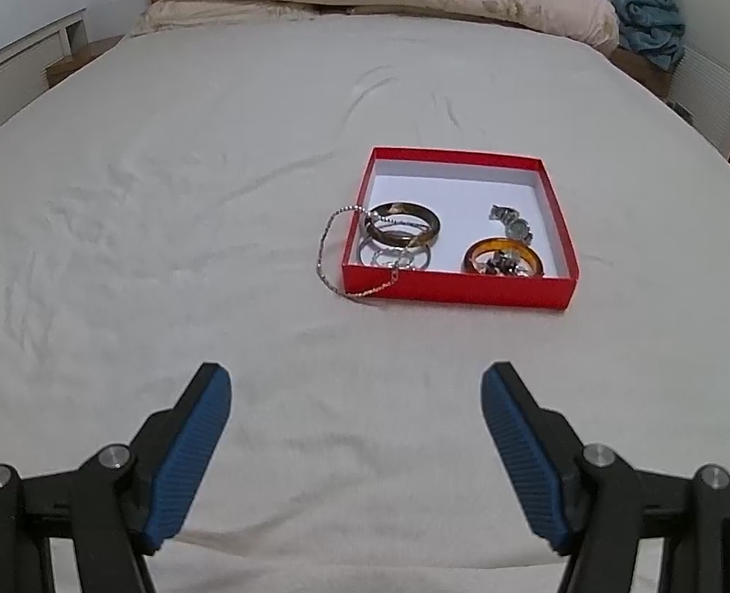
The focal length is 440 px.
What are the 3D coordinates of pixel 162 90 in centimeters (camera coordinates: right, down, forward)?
(-43.5, -43.2, 78.9)

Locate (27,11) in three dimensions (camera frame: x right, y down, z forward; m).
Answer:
(-1.477, -1.187, 1.156)

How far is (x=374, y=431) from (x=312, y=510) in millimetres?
71

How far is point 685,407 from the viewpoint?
29.1 centimetres

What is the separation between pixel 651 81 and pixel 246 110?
1.659 m

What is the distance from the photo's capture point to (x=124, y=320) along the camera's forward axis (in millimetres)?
365

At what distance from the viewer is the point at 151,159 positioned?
56.9cm

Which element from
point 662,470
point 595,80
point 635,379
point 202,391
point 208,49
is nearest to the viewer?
point 202,391

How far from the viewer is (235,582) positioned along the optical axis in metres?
0.218

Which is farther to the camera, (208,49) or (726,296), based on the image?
(208,49)

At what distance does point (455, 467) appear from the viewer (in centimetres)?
27.8

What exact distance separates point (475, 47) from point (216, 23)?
924 mm

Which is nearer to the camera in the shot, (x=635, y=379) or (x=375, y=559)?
(x=375, y=559)

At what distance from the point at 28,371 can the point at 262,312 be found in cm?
23.8

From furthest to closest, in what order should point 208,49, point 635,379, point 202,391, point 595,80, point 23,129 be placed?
point 208,49 → point 595,80 → point 23,129 → point 635,379 → point 202,391

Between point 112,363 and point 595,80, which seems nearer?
point 112,363

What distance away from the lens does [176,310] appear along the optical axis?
14.76 inches

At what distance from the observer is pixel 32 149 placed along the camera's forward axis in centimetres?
64.3

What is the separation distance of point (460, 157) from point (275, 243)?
0.780 feet

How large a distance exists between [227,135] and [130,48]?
99.2cm

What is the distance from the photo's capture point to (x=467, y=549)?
0.777ft

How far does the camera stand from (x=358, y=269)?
36.5 cm

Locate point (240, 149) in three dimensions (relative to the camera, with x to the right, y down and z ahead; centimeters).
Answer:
(-17.6, -20.5, 57.8)
